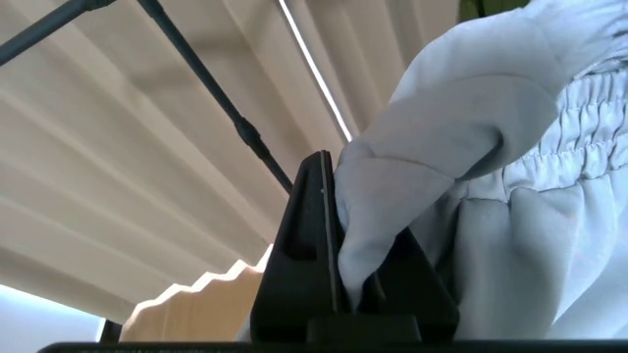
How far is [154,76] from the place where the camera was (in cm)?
75.5

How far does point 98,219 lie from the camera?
3.541 feet

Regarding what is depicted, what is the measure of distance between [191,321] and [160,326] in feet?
0.61

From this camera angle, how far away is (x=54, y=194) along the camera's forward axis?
970mm

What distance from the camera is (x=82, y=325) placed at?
1445 mm

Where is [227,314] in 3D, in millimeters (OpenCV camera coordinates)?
(-374, 601, 1404)

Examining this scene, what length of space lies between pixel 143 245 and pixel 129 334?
64.4 centimetres

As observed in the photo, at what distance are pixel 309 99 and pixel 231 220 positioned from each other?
1.962ft

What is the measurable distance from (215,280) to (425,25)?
1353 millimetres

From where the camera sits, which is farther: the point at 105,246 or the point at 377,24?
the point at 105,246

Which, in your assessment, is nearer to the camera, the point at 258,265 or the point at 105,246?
the point at 105,246

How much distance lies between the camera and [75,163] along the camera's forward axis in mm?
904

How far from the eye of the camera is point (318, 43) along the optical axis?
73.4cm

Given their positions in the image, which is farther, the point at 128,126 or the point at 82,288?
the point at 82,288

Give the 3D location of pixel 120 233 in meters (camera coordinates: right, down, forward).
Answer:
(-0.694, 0.206, 1.156)

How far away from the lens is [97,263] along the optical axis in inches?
49.82

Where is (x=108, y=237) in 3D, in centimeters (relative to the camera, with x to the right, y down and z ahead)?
(-73.9, 22.1, 115.8)

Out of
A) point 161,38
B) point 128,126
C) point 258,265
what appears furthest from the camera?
point 258,265

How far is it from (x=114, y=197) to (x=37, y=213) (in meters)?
0.25

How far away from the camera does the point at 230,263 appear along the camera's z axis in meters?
1.43

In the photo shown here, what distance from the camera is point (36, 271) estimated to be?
1.22m

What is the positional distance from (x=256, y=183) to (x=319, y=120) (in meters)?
0.32

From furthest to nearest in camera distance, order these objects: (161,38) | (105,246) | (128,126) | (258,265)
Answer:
1. (258,265)
2. (105,246)
3. (128,126)
4. (161,38)
